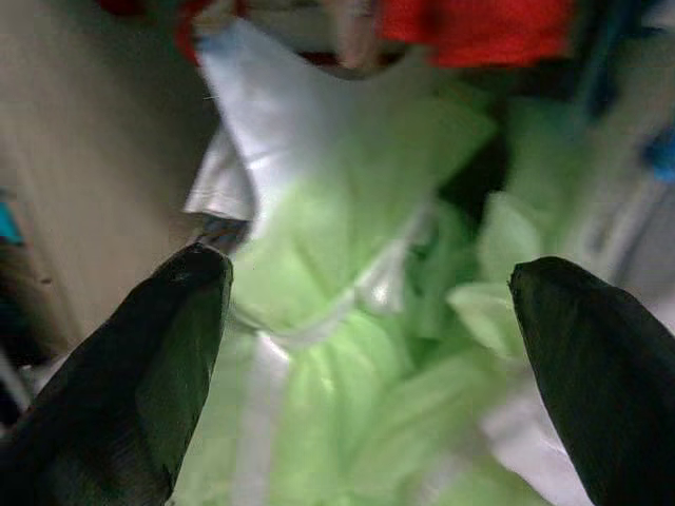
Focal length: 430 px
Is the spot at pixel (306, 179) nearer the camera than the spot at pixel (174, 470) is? No.
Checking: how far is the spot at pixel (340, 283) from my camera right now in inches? 12.5 in.
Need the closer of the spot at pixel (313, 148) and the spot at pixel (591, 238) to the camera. The spot at pixel (591, 238).
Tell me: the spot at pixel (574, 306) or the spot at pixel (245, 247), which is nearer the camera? The spot at pixel (574, 306).
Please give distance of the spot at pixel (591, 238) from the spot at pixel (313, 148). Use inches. 6.6 in.
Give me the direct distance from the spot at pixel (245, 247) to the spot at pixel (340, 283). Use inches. 3.1 in.
